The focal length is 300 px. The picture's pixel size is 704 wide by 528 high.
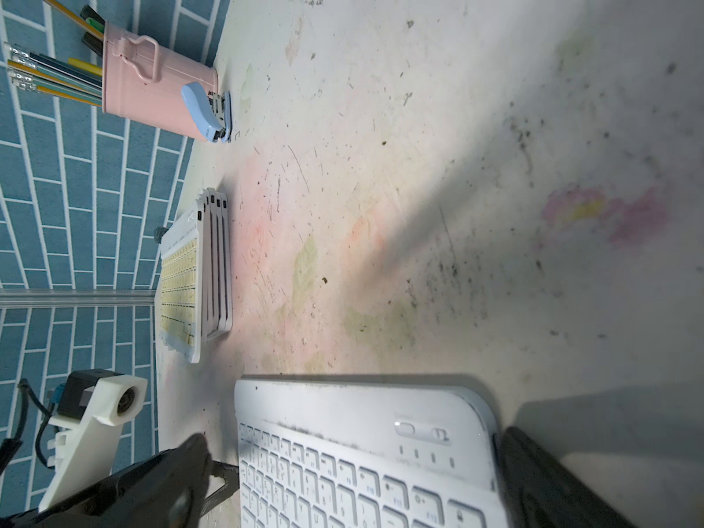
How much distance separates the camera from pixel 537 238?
0.094m

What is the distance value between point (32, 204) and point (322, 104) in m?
0.660

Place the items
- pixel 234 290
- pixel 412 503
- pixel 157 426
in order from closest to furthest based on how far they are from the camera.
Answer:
pixel 412 503, pixel 234 290, pixel 157 426

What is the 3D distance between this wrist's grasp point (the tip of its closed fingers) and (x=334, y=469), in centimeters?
8.0

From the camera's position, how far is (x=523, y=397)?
9.4cm

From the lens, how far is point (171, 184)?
0.597m

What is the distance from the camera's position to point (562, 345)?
0.286 feet

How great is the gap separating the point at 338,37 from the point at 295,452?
0.797ft

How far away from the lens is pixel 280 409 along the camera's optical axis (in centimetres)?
20.8

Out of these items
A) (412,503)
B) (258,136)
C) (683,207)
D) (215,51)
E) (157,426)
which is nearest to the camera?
(683,207)

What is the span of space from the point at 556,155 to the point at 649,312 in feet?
0.152

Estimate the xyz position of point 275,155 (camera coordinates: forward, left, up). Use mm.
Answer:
(247, 64, 84)

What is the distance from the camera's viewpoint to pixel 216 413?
0.343 meters

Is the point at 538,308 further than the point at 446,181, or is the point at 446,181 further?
the point at 446,181

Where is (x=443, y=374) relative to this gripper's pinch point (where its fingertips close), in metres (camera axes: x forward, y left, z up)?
(0.022, -0.037, 0.013)

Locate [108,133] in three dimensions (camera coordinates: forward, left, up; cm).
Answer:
(48.0, 39.7, 19.8)

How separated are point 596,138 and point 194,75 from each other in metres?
0.438

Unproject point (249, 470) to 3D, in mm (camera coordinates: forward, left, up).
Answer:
(247, 88, -165)

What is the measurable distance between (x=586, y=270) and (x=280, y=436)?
0.666 ft

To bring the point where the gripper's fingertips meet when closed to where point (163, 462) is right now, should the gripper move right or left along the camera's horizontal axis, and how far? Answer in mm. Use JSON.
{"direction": "left", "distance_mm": 50}

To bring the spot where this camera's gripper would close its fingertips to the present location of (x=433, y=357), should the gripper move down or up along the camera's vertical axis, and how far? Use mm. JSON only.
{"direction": "up", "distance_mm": 18}

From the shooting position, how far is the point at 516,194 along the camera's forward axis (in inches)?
3.92

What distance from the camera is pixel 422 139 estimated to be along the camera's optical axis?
0.130m

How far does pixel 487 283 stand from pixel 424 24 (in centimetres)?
10.9

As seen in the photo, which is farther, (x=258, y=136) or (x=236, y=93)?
(x=236, y=93)

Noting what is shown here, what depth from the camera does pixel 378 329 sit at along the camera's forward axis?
5.70 inches

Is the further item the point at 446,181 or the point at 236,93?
the point at 236,93
